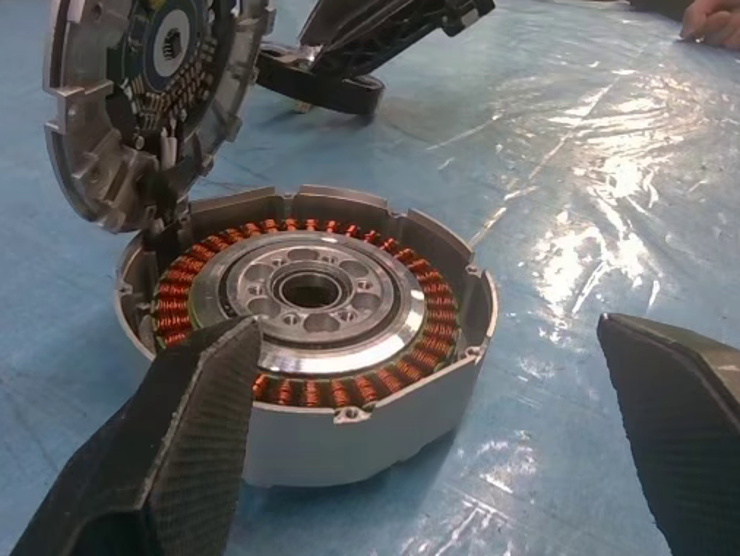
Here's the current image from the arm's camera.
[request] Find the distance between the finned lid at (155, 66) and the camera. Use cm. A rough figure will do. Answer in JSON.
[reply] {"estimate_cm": 13}
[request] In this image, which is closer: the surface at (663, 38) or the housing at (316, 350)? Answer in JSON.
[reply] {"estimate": "housing at (316, 350)"}
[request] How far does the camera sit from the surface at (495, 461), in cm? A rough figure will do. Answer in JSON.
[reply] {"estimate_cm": 15}
